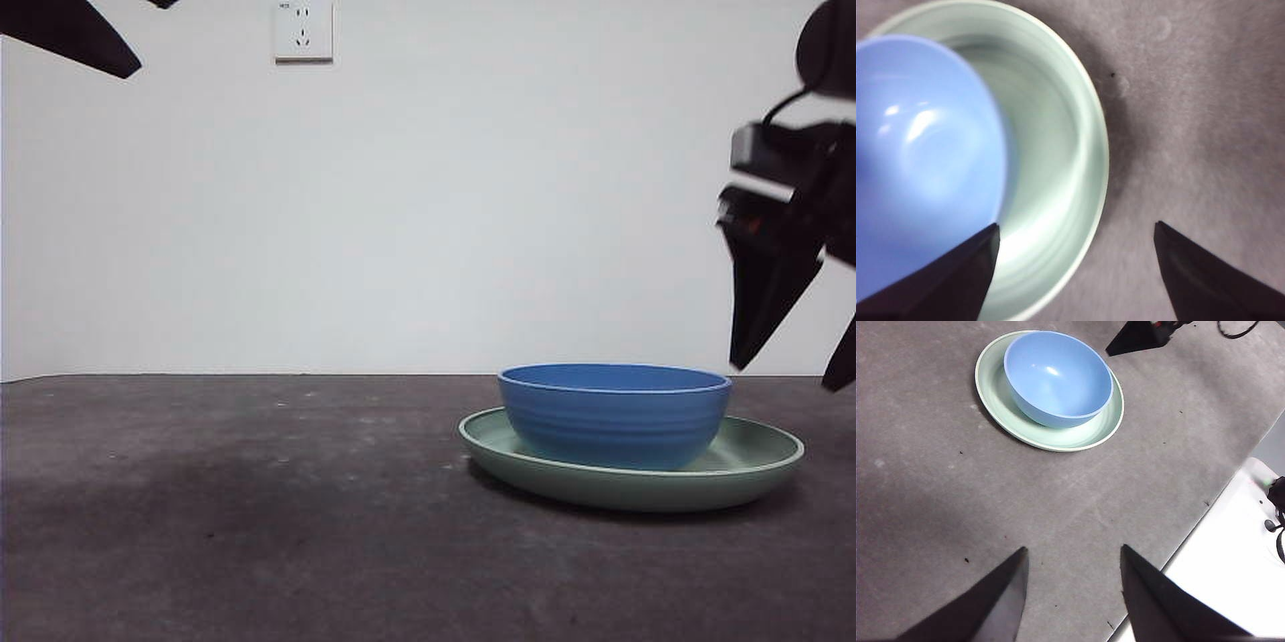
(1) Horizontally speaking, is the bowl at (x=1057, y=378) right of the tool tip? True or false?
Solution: False
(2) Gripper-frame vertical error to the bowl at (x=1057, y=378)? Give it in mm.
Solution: Up: 58 millimeters
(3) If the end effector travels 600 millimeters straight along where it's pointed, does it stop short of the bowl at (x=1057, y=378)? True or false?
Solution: False
